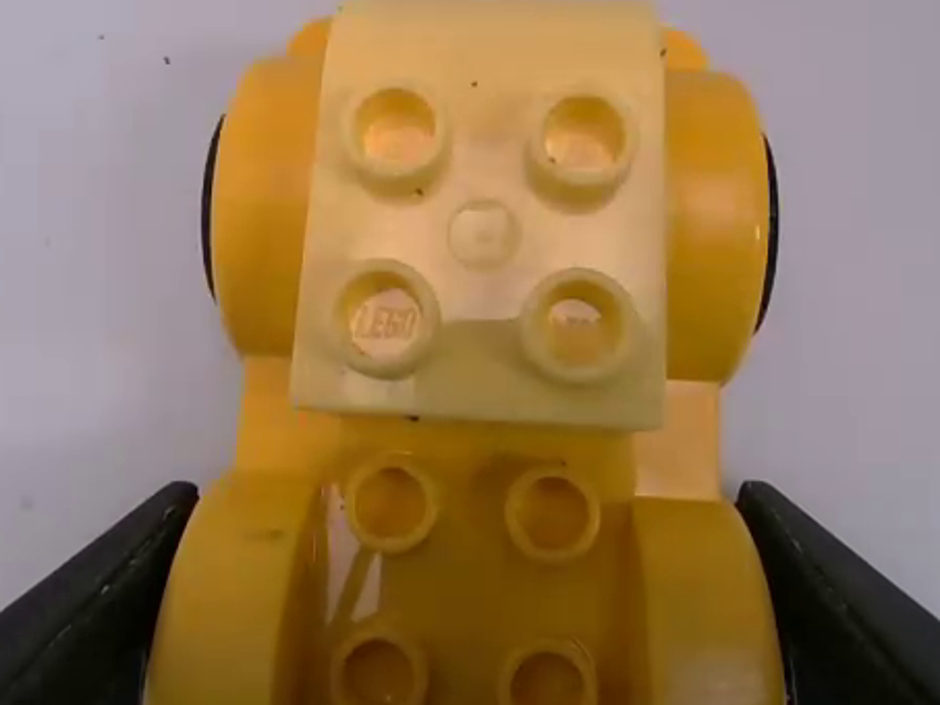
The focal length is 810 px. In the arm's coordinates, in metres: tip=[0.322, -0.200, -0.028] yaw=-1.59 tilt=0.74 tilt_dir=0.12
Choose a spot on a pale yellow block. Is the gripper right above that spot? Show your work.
Pale yellow block: pixel (482, 237)
Where the gripper would land: (457, 531)
Error right in the picture ≈ 0.005 m
Error up in the picture ≈ 0.026 m
Picture right, in the arm's axes = (cos(yaw), sin(yaw)) = (cos(-1.59), sin(-1.59)) = (-0.019, -1.000)
Picture up, in the arm's axes = (-sin(yaw), cos(yaw)) = (1.000, -0.019)
Move = error right · picture right + error up · picture up = 0.005 · (-0.019, -1.000) + 0.026 · (1.000, -0.019) = (0.026, -0.005) m
Target = tip + move = (0.322, -0.200) + (0.026, -0.005) = (0.348, -0.205) m
Distance to move = √(0.026² + (-0.005)²) = 0.026 m
Lined up (within 0.02 m)? 0.026 ≥ 0.02, so no
